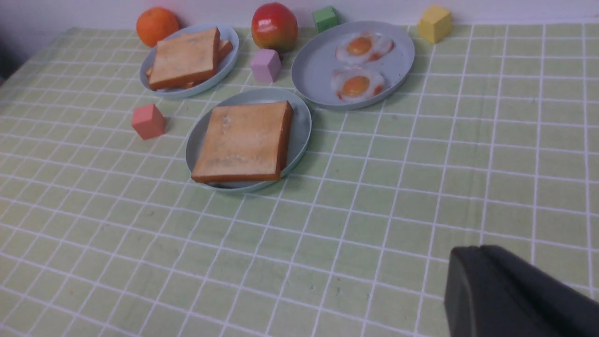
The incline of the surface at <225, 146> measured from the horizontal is 5°.
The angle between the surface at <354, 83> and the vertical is 84°.
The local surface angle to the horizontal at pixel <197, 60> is 2°.
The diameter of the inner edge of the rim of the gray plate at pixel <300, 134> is 0.174 m.
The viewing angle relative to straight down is 41°.
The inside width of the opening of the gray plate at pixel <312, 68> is 0.177 m.
